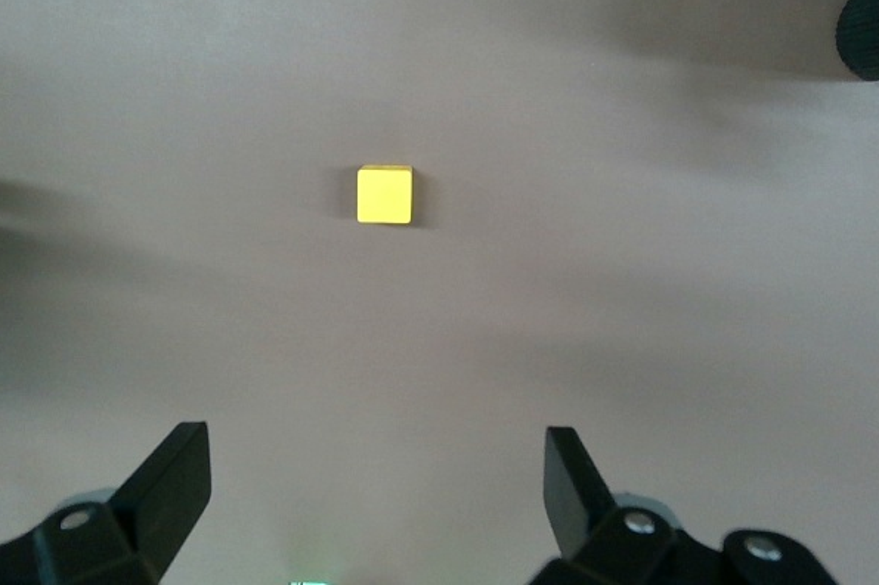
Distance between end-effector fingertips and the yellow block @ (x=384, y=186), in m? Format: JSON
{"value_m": 0.38}

